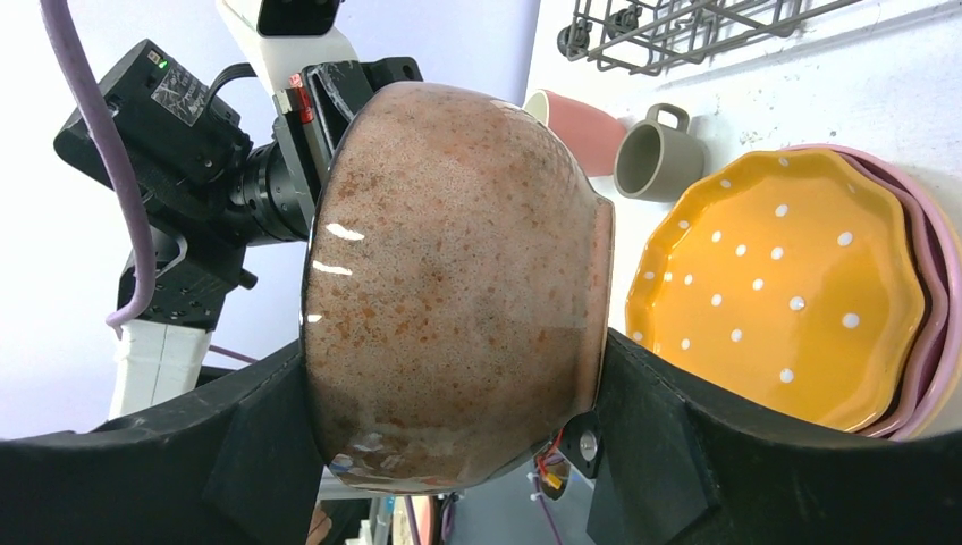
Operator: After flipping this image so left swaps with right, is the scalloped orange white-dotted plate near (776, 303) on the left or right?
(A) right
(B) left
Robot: B
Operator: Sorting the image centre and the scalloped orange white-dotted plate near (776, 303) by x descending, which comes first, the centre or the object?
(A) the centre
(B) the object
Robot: B
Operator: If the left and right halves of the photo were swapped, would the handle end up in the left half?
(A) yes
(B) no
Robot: A
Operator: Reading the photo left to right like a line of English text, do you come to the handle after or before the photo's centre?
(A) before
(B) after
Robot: B
